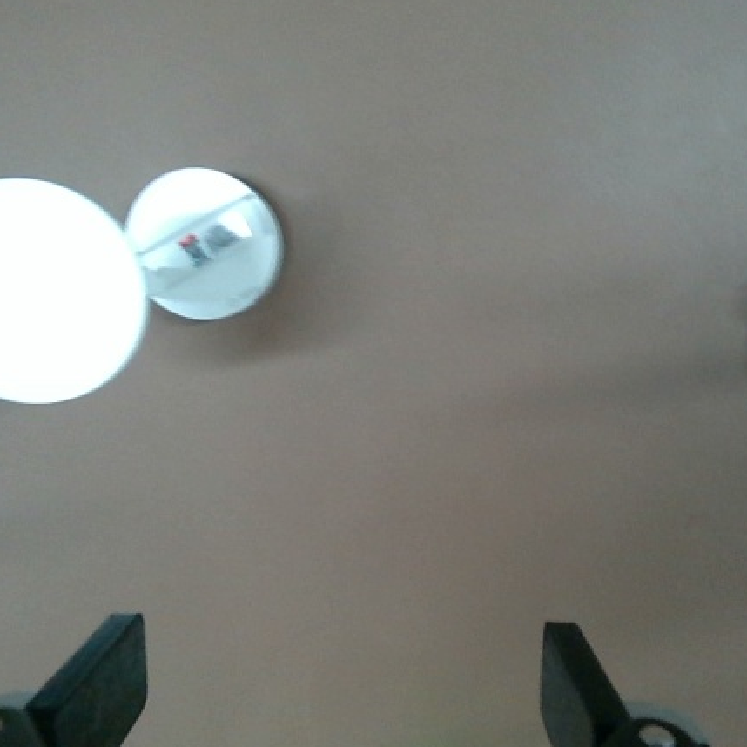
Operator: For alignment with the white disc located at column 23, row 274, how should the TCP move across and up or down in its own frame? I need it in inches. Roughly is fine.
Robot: left 7 inches, up 4 inches
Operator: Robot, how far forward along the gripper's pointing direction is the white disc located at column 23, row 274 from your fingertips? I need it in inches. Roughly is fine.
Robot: 8 inches
